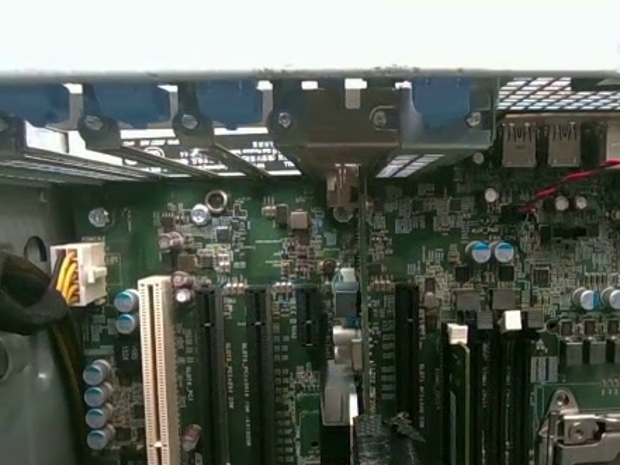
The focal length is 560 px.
Estimate how far the spot at 429,215 lies from the spot at 349,128 in the physical scene. [inches]
=> 4.8 inches
What is the distance between the camera and the spot at 429,215 in inches?
=> 9.0 inches
When you look at this picture and think about how far things are from the camera, which would you say is nearer, the spot at 349,128 or the spot at 588,313?
=> the spot at 349,128
Would you say the spot at 108,395 or the spot at 166,37 is farther from the camera?
=> the spot at 108,395
Tell me the distance between the spot at 166,37 and the spot at 238,343. [inches]
=> 6.7 inches
Would you say the spot at 238,343 or the spot at 444,3 is farther from the camera?
=> the spot at 238,343
